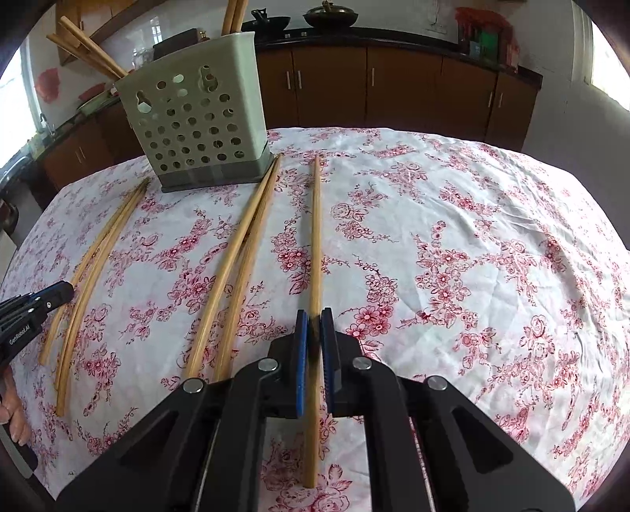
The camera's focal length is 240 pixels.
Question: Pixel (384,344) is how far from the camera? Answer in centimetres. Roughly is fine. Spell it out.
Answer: Twelve centimetres

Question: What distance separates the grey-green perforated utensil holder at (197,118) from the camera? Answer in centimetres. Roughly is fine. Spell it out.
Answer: Seventeen centimetres

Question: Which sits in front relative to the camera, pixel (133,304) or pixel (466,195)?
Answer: Pixel (133,304)

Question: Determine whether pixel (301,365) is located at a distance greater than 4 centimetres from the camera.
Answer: Yes

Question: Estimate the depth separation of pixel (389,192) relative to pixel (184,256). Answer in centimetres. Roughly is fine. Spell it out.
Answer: Four centimetres

